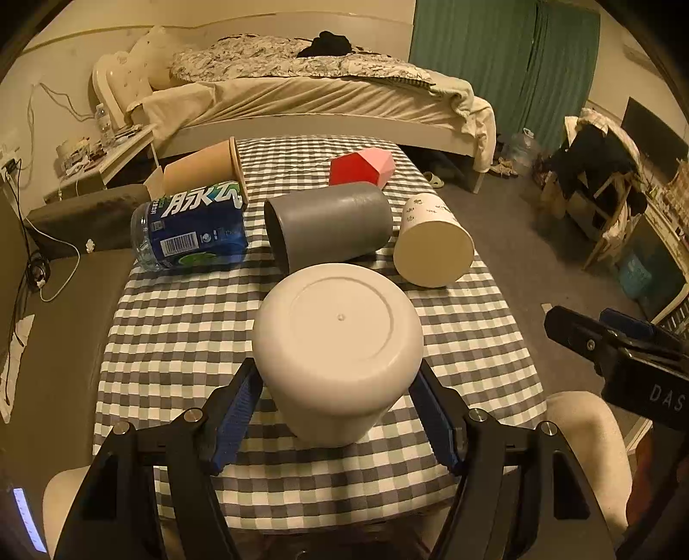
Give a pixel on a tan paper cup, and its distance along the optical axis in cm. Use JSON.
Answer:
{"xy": [203, 166], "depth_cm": 23.1}

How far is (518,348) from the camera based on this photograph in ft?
0.661

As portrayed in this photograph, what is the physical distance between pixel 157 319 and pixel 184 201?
0.106 m

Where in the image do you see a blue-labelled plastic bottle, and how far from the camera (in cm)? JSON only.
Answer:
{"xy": [192, 231], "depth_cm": 19.9}

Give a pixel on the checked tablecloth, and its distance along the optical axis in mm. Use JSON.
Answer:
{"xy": [181, 319], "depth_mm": 199}

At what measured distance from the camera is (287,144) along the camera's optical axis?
0.426m

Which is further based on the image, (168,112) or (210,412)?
(168,112)

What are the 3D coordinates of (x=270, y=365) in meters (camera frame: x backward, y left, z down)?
(-0.086, 0.022, 0.024)

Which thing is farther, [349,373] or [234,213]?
[234,213]

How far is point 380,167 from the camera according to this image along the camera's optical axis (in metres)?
0.277

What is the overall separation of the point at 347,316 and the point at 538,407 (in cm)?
20.9

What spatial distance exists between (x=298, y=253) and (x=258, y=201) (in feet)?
0.518

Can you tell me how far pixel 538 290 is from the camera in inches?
37.74

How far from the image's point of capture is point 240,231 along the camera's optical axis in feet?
0.710

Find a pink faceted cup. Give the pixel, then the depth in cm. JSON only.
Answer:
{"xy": [362, 168], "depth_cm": 27.3}

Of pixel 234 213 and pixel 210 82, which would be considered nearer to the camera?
pixel 234 213

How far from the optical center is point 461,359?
195mm

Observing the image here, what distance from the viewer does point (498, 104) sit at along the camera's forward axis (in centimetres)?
202.7

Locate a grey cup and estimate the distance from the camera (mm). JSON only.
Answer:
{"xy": [330, 228], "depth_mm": 198}

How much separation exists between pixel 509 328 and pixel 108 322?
0.683 m

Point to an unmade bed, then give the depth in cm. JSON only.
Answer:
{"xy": [310, 95], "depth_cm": 93.9}

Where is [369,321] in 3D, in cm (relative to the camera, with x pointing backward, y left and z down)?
(-9.5, -1.3, 0.9)

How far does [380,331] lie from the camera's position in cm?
9.3
